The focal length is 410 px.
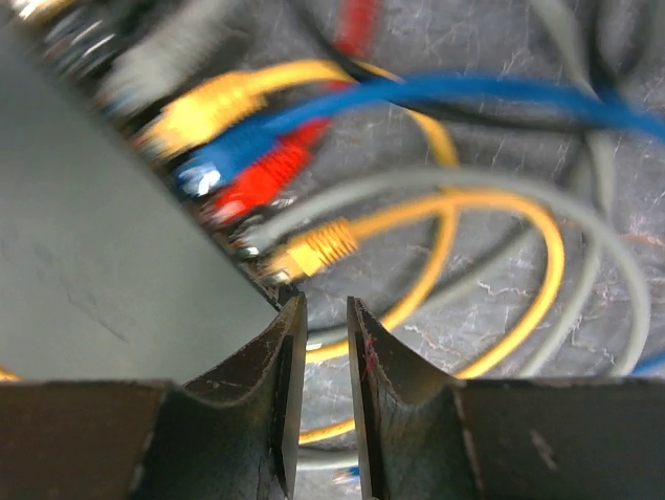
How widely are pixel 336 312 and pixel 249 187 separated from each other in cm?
7.5

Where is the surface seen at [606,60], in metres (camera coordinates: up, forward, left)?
(0.061, 0.131, -0.089)

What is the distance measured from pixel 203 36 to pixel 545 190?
0.433 ft

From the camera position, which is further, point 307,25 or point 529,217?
point 529,217

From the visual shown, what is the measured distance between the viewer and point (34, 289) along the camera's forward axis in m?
0.176

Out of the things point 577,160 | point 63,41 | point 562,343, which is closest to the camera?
point 63,41

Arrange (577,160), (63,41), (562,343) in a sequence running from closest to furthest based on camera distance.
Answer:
(63,41) < (577,160) < (562,343)

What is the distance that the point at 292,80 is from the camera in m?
0.127

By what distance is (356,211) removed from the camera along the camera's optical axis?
0.524ft

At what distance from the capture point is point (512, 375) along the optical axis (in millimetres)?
214

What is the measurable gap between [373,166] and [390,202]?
17mm

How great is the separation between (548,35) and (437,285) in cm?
10.1

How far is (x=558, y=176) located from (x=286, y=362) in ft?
0.398

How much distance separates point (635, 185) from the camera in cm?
15.6

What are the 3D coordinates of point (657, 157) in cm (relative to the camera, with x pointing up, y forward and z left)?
(3.4, 15.0, -12.0)

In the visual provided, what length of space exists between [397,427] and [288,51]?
11.4 centimetres

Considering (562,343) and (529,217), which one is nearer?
(529,217)

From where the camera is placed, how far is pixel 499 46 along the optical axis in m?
0.129

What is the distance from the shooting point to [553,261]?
0.563 feet

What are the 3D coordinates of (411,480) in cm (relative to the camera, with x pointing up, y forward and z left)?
(-3.5, 6.1, -1.2)

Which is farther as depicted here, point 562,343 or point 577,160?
point 562,343

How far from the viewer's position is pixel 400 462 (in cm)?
6.2

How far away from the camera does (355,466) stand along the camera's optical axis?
0.247 meters
